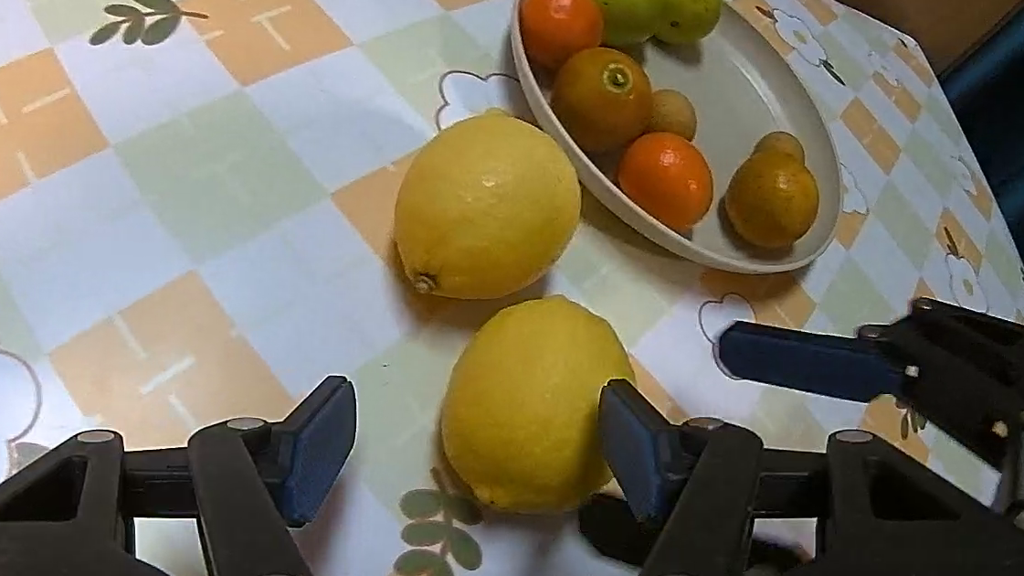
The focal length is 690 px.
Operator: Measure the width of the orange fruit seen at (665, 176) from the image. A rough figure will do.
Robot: approx. 4 cm
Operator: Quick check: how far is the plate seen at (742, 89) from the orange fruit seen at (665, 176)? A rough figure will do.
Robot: approx. 14 cm
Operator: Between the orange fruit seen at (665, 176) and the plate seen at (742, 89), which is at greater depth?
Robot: the plate
